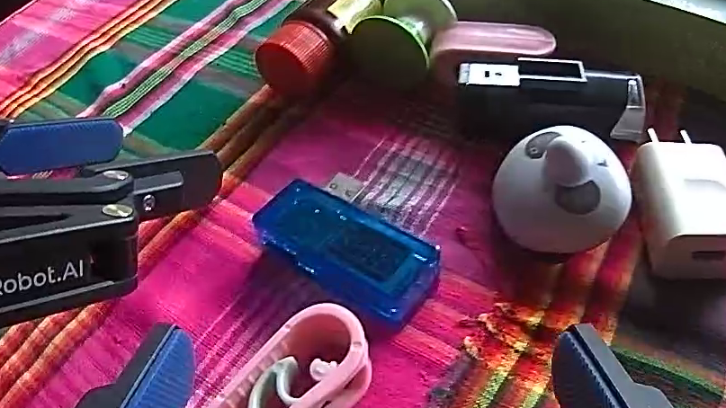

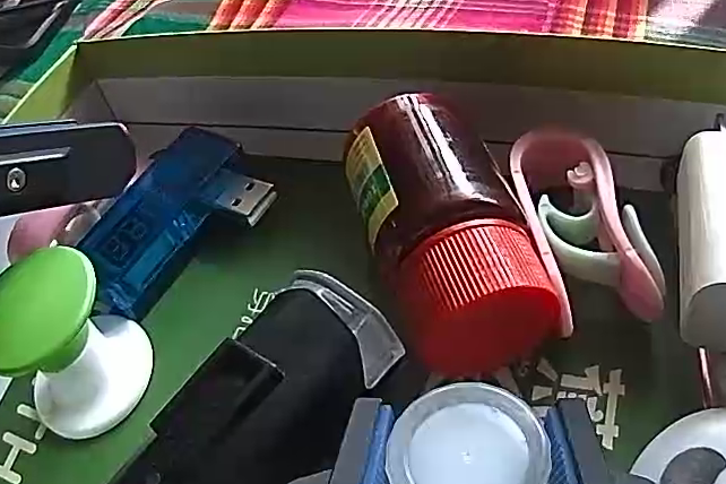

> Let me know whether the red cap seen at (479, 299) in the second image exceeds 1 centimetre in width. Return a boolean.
True
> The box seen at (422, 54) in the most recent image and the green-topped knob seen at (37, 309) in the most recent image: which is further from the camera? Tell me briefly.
The farther one is the box.
